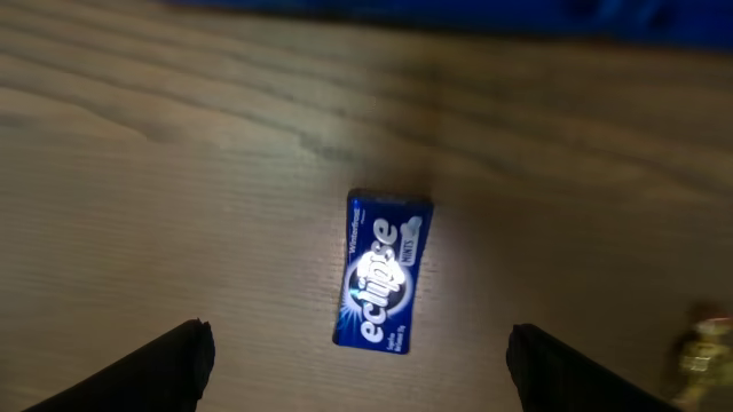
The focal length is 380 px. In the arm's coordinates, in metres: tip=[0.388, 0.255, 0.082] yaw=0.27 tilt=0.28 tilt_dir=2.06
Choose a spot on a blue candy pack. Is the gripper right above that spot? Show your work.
Blue candy pack: at (386, 271)
Where the gripper would land: (377, 244)
Error right in the picture ≈ 0.005 m
Error up in the picture ≈ -0.013 m
Picture right, in the arm's axes = (cos(yaw), sin(yaw)) = (cos(0.27), sin(0.27)) = (0.964, 0.267)
Picture up, in the arm's axes = (-sin(yaw), cos(yaw)) = (-0.267, 0.964)
Move = error right * picture right + error up * picture up = 0.005 * (0.964, 0.267) + (-0.013) * (-0.267, 0.964) = (0.008, -0.011) m
Goal = tip + move = (0.388, 0.255) + (0.008, -0.011) = (0.396, 0.244) m
Length of the move = sqrt(0.008^2 + (-0.011)^2) = 0.014 m
Lined up (within 0.02 m)? 0.014 < 0.02, so yes
